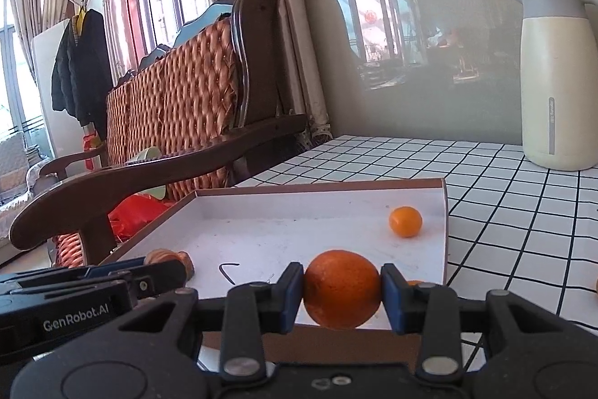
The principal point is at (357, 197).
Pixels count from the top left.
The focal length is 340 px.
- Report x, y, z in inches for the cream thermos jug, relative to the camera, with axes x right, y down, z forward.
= 11.5, -5.0, 14.4
